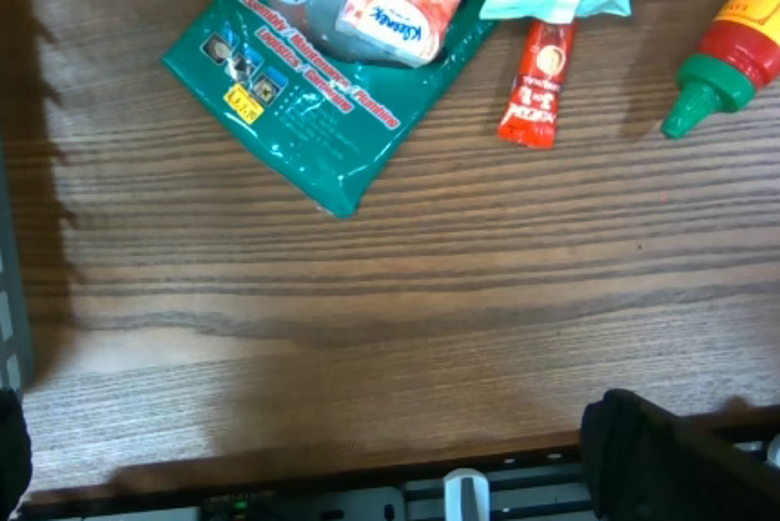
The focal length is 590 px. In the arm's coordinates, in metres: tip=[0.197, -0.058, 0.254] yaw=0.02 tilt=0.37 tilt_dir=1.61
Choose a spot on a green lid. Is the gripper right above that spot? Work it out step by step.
Green lid: pixel (717, 89)
Where the gripper would land: (314, 230)
Offset right in the picture ~ 0.221 m
Offset up in the picture ~ 0.084 m
Picture right, in the arm's axes = (cos(yaw), sin(yaw)) = (cos(0.02), sin(0.02)) = (1.000, 0.020)
Picture up, in the arm's axes = (-sin(yaw), cos(yaw)) = (-0.020, 1.000)
Move = offset right * picture right + offset up * picture up = 0.221 * (1.000, 0.020) + 0.084 * (-0.020, 1.000) = (0.219, 0.088) m
New position = tip + move = (0.197, -0.058) + (0.219, 0.088) = (0.416, 0.030) m
Length of the move = sqrt(0.219**2 + 0.088**2) = 0.236 m
Lined up (within 0.02 m)? 0.236 >= 0.02, so no
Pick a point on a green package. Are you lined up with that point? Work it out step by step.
Green package: pixel (321, 55)
Where the gripper would land: (314, 230)
Offset right in the picture ~ 0.004 m
Offset up in the picture ~ 0.101 m
Picture right, in the arm's axes = (cos(yaw), sin(yaw)) = (cos(0.02), sin(0.02)) = (1.000, 0.020)
Picture up, in the arm's axes = (-sin(yaw), cos(yaw)) = (-0.020, 1.000)
Move = offset right * picture right + offset up * picture up = 0.004 * (1.000, 0.020) + 0.101 * (-0.020, 1.000) = (0.002, 0.101) m
New position = tip + move = (0.197, -0.058) + (0.002, 0.101) = (0.199, 0.043) m
Length of the move = sqrt(0.002**2 + 0.101**2) = 0.101 m
Lined up (within 0.02 m)? 0.101 >= 0.02, so no
